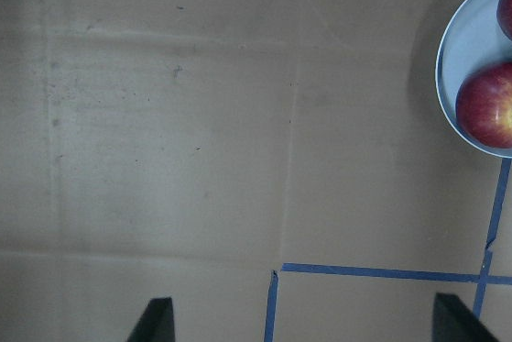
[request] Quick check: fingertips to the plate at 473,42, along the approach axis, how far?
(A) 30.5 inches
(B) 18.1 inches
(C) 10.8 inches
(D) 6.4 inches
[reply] C
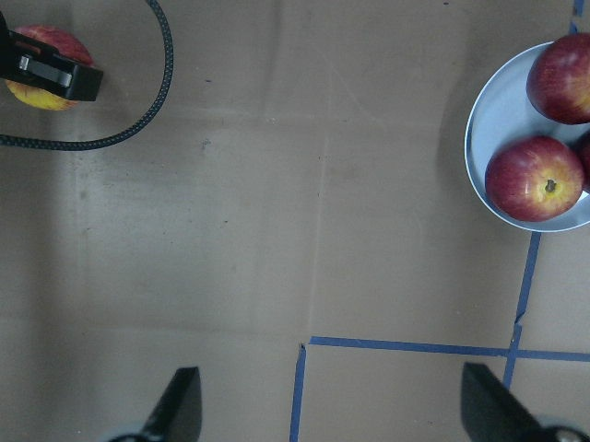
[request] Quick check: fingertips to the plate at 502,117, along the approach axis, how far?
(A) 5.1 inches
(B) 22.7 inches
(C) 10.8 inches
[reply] C
